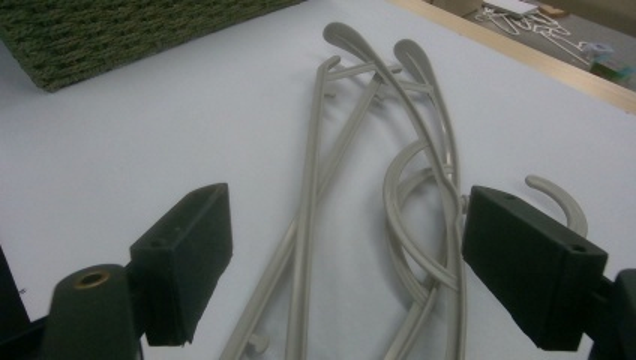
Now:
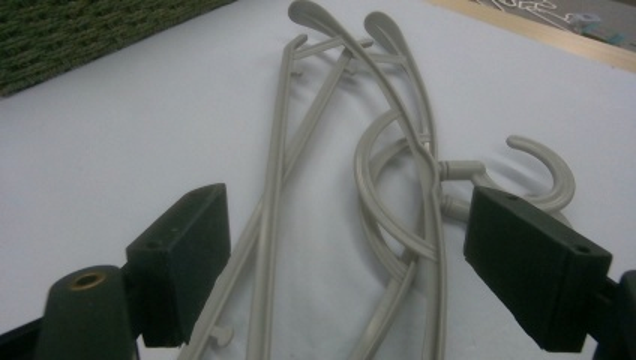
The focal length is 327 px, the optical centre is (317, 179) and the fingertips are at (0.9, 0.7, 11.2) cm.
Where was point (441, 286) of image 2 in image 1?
[460, 314]
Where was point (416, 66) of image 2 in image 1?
[441, 96]
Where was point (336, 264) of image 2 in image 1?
[363, 283]
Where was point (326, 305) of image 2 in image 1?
[352, 321]
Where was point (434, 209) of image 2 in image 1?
[456, 239]
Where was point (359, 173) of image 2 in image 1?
[387, 195]
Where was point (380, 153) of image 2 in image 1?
[407, 180]
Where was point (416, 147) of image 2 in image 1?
[440, 177]
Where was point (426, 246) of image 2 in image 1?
[447, 275]
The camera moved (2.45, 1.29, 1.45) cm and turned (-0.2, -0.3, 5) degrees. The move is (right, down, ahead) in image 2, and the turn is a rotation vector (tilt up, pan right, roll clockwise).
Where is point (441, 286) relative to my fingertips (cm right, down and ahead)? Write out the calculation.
Same point in image 1: (460, 314)
Lens distortion: small
Corrected for the turn = (460, 314) rotated by (0.2, 0.3, -5) degrees = (473, 300)
Shift in x = 473 − 441 = 32 px
Pixels from centre = 473 − 317 = 156 px
Depth = (focal length × move right − pixels from centre × move ahead) ÷ shift = (327 × 2.45 − 156 × 1.45) ÷ 32 = (801.15 − 226.2) ÷ 32 = 574.95 ÷ 32 = 18.0 cm
Right of the camera = (x − centre x) × depth ÷ focal length = (441 − 317) × 18.0 ÷ 327 = 6.8 cm
Down from the camera = (y − centre y) × depth ÷ focal length = (286 − 179) × 18.0 ÷ 327 = 5.9 cm
From the fingertips = (right, down, depth) − fingertips = (6.8, 5.9, 18.0) − (0.9, 0.7, 11.2) = (5.9, 5.2, 6.8) cm
Between the fingers? no
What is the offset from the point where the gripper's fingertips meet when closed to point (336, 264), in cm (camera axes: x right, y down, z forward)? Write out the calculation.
Same point in image 1: (363, 283)
Lens distortion: small
Corrected for the turn = (363, 283) rotated by (0.2, 0.3, -5) degrees = (374, 277)
Shift in x = 374 − 336 = 38 px
Pixels from centre = 374 − 317 = 57 px
Depth = (focal length × move right − pixels from centre × move ahead) ÷ shift = (327 × 2.45 − 57 × 1.45) ÷ 38 = (801.15 − 82.65) ÷ 38 = 718.5 ÷ 38 = 18.9 cm
Right of the camera = (x − centre x) × depth ÷ focal length = (336 − 317) × 18.9 ÷ 327 = 1.1 cm
Down from the camera = (y − centre y) × depth ÷ focal length = (264 − 179) × 18.9 ÷ 327 = 4.9 cm
From the fingertips = (right, down, depth) − fingertips = (1.1, 4.9, 18.9) − (0.9, 0.7, 11.2) = (0.2, 4.2, 7.7) cm
Between the fingers? no
